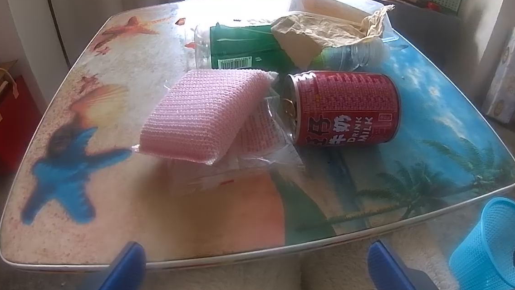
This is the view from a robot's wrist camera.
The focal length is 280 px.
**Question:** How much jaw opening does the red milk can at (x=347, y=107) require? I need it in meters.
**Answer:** 0.06 m

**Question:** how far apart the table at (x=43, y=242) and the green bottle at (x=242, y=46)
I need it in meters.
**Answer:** 0.26 m

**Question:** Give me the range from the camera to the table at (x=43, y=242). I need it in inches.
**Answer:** 7 in

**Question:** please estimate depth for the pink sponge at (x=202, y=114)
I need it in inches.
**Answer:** 7 in

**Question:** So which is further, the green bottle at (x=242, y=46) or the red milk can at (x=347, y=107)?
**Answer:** The green bottle

